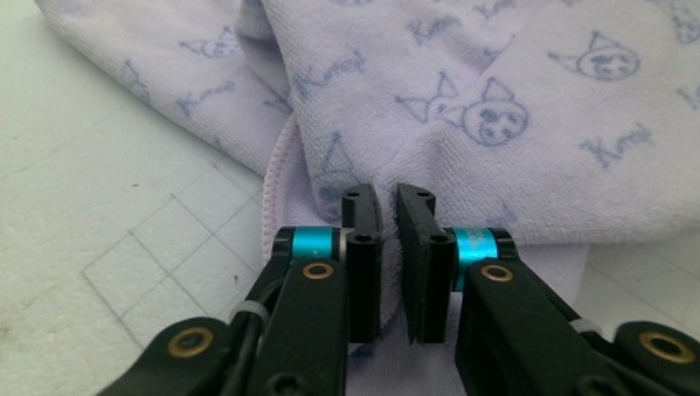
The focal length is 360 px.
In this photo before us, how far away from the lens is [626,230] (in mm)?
101

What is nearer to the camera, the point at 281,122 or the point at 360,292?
the point at 360,292

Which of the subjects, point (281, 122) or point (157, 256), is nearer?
point (157, 256)

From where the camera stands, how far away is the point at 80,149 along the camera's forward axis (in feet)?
0.494

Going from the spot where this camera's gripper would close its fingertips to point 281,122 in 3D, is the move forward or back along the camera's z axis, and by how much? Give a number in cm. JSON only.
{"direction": "forward", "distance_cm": 3.9}

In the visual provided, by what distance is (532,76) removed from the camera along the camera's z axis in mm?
138

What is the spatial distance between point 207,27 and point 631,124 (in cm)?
19.6

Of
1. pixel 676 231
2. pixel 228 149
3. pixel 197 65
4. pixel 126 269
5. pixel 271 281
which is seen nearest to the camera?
pixel 271 281

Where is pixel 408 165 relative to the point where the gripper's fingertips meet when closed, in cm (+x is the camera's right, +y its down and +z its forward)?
(0.9, -1.8, 0.2)

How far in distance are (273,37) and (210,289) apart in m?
0.098

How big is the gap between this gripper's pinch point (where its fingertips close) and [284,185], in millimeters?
33

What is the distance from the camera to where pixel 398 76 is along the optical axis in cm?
13.7

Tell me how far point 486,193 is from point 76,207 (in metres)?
0.149

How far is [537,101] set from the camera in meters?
0.127

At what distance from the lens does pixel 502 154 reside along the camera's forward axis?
0.367ft

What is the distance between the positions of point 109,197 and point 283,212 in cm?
7.7

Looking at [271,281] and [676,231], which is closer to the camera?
[271,281]

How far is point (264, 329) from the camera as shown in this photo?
0.063 metres

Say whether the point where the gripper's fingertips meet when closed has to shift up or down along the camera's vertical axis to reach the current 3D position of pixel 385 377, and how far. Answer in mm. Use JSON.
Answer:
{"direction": "down", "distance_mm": 39}

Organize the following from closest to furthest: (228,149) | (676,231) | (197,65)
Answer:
(676,231), (228,149), (197,65)

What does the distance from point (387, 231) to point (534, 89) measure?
8.0 cm

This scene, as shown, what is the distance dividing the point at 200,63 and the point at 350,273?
141 millimetres

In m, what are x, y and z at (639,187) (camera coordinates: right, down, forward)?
(0.086, -0.003, 0.106)

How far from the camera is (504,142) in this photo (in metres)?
0.114

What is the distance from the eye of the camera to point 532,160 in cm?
10.8

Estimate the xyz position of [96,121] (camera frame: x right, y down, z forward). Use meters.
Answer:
(-0.113, -0.034, 0.158)

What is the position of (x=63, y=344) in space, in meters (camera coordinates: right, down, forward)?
(-0.091, 0.046, 0.113)
